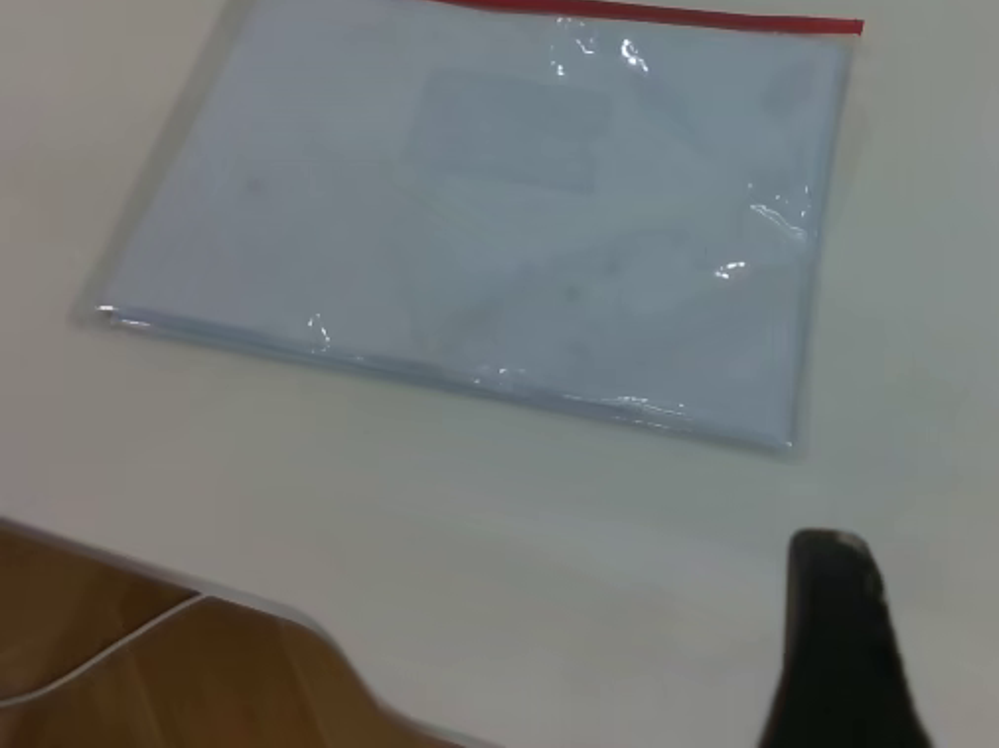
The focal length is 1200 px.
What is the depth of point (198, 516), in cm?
47.8
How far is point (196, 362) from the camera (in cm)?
51.3
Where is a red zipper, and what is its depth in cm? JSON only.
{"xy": [555, 0], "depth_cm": 62.7}
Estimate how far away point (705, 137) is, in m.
0.586
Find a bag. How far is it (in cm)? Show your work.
Location: (492, 196)
Endpoints: (161, 136), (823, 237)
Apparent span = sqrt((823 - 161)^2 + (237 - 136)^2) = 670 px
Actual span: about 31.5 cm
Distance = focal length * actual span / apparent span = 1200 * 31.5 / 670 = 56.4 cm
